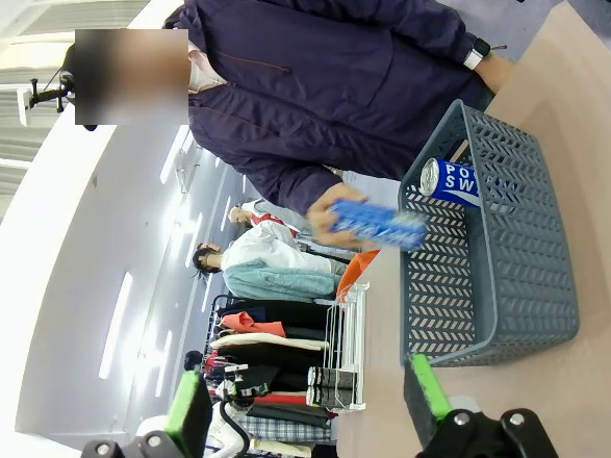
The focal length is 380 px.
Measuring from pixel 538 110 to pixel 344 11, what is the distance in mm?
386

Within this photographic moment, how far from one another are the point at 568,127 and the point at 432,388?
0.556m

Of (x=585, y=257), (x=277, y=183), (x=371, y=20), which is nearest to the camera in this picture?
(x=585, y=257)

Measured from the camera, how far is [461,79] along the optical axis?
0.657 meters

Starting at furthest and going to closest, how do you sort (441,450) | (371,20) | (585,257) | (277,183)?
(277,183), (371,20), (585,257), (441,450)

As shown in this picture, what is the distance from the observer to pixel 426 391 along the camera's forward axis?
110mm

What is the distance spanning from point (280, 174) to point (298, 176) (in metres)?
0.044

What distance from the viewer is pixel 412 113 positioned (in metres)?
0.690

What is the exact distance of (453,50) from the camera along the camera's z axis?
61.4 centimetres

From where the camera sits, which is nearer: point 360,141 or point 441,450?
point 441,450

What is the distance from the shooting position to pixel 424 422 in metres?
0.107

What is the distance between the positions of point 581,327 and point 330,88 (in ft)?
1.869

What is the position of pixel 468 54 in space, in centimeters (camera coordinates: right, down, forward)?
(30.6, -33.2, 62.1)

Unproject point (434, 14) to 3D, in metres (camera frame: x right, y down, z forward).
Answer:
(0.228, -0.387, 0.578)

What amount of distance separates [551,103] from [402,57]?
0.922 ft

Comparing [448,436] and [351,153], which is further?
[351,153]

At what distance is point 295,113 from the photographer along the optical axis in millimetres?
714

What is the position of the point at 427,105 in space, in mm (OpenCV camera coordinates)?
(233, -239, 681)

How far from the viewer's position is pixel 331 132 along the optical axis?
2.381 feet

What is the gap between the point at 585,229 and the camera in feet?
1.347

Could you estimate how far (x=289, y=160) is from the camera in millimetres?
814

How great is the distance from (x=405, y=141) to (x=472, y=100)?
0.163 m

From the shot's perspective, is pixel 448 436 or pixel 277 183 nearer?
pixel 448 436
